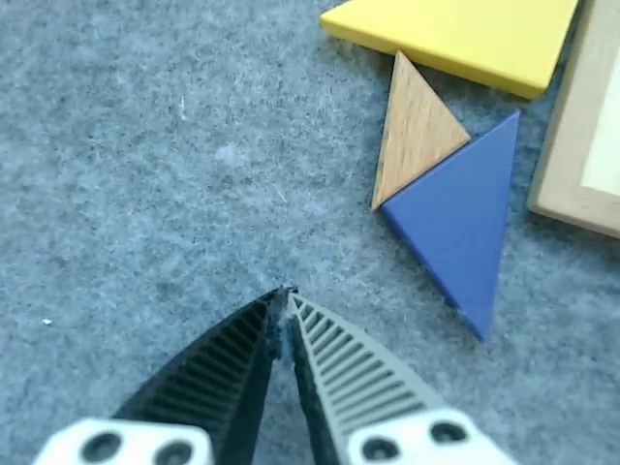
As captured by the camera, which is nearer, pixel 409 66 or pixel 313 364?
pixel 313 364

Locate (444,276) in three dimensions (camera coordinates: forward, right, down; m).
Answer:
(0.121, 0.037, 0.012)

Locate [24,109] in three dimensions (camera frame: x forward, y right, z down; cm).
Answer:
(14.6, -9.5, -4.1)

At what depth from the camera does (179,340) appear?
0.443 ft

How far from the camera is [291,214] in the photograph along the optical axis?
0.443 feet

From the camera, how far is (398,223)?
12.3 cm

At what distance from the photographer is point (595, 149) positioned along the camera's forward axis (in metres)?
0.124

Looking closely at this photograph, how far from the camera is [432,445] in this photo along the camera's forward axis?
0.070 meters

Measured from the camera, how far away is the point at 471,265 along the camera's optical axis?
0.121m

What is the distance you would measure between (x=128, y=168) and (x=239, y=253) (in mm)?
46

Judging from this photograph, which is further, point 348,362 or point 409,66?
point 409,66

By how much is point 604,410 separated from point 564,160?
71mm

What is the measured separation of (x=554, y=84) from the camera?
0.428ft

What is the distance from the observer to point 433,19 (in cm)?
12.7

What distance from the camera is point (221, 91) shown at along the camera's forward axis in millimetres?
139

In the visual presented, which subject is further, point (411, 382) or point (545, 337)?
point (545, 337)

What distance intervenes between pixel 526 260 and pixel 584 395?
4.1 centimetres

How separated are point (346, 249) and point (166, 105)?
0.074 meters

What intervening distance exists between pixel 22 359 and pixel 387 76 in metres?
0.146

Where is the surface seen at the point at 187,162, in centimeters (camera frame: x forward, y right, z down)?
(13.9, -3.9, -2.2)

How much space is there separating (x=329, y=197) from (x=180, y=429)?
80 millimetres
